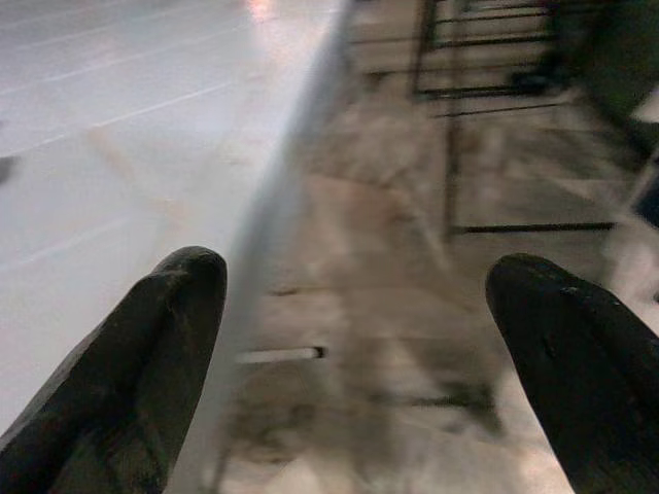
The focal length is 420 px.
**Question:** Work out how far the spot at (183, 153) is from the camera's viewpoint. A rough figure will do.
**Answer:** Measured from the camera, the spot at (183, 153) is 24 cm away.

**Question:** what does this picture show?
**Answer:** a blurry view between two black gripper fingers, with a pale white surface on the left and a mottled brownish floor on the right.

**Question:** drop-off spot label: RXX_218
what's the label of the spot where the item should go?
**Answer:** RXX_218

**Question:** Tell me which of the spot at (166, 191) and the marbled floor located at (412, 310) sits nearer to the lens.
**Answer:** Of the spot at (166, 191) and the marbled floor located at (412, 310), the camera is closer to the spot at (166, 191).

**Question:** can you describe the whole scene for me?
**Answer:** two dark gripper fingers poke in from the bottom corners, and a pale surface with faint lines fills the left side. to the right is a patchy brown and grey floor with a thin white stick-like thing that has a dark tip, and there's a dark metal frame toward the top. the whole image is pretty blurry.

